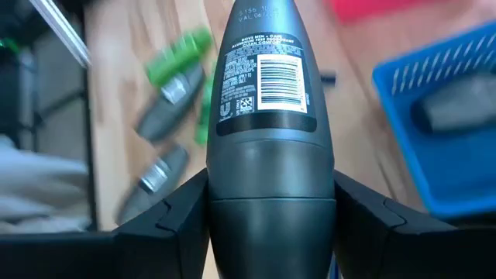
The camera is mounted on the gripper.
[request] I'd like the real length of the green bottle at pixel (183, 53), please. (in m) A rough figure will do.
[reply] 0.10
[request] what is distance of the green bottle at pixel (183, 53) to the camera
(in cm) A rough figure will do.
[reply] 32
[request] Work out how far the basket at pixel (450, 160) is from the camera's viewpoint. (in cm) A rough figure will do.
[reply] 21
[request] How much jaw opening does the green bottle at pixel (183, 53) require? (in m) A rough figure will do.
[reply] 0.03
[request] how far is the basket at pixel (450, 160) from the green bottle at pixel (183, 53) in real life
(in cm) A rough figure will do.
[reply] 30
